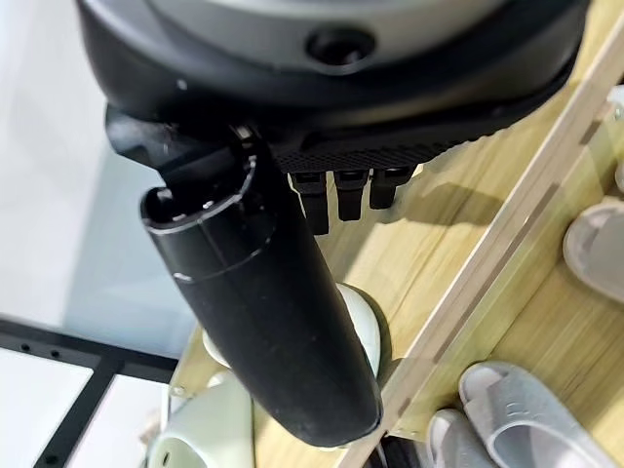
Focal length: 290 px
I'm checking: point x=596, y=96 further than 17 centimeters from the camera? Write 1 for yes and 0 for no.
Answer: 0
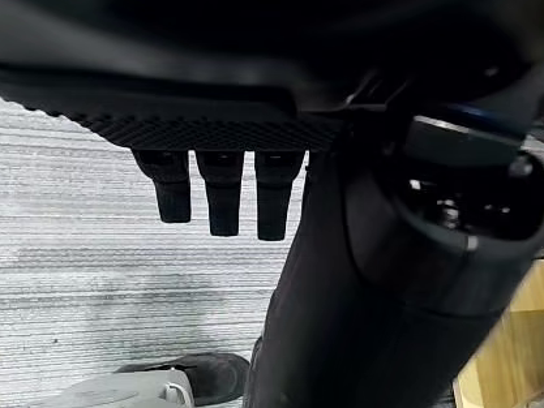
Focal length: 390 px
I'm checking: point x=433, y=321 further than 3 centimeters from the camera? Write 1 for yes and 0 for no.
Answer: 1
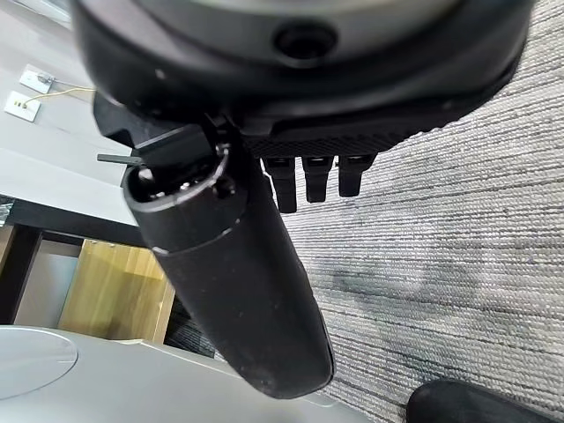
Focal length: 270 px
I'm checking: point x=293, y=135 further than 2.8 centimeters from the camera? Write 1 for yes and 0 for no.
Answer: 1
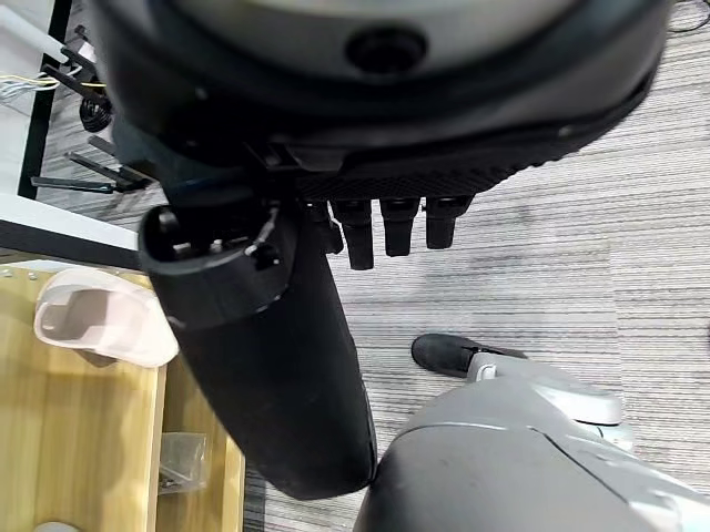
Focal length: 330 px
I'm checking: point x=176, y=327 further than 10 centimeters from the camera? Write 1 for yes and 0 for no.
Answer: 0
